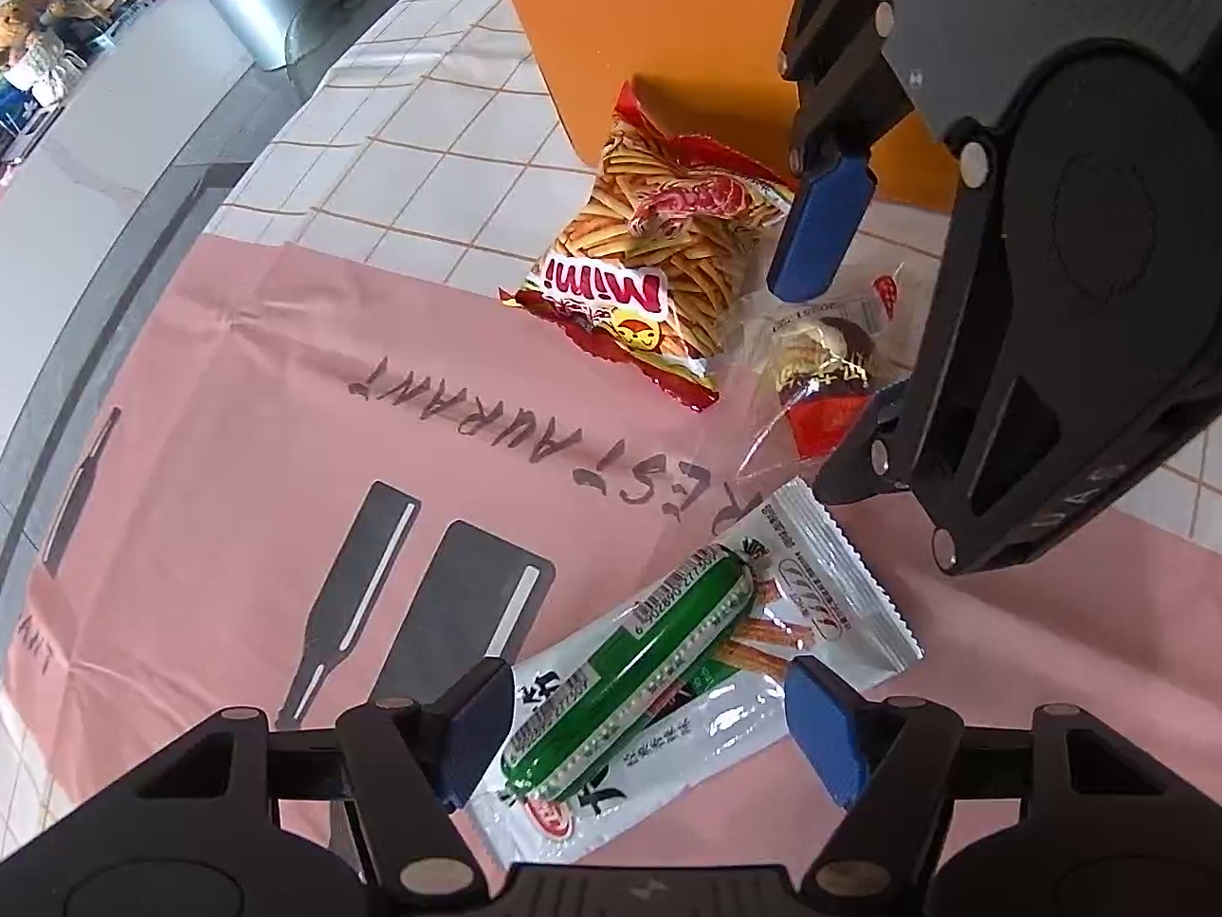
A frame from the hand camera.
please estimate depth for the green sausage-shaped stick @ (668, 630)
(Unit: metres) 0.175 metres.
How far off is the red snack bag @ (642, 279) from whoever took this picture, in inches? 8.0 inches.
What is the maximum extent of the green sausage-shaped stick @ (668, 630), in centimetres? 8.5 centimetres.
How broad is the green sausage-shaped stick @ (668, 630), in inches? 0.8 inches.
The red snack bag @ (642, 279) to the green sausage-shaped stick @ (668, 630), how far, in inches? 4.0 inches.
